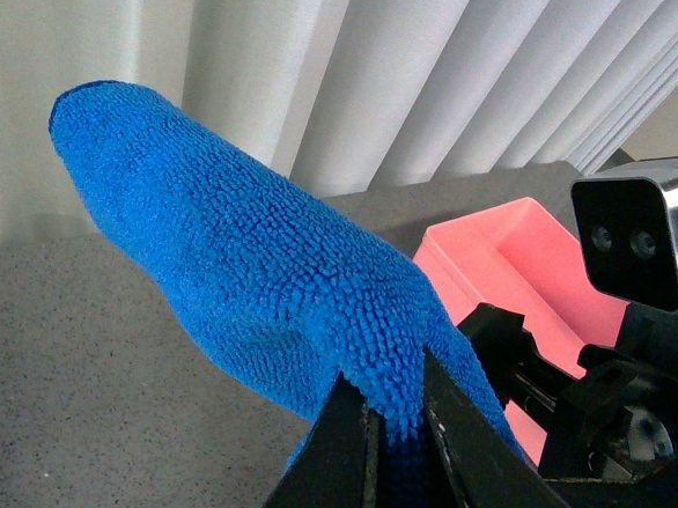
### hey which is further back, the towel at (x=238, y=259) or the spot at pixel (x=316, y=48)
spot at pixel (x=316, y=48)

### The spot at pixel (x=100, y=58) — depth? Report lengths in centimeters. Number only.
37.0

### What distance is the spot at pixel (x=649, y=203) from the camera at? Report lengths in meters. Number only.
0.142

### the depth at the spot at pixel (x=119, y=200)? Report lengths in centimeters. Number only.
13.1

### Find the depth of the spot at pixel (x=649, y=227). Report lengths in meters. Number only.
0.145

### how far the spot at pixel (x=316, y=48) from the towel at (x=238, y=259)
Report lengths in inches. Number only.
15.7

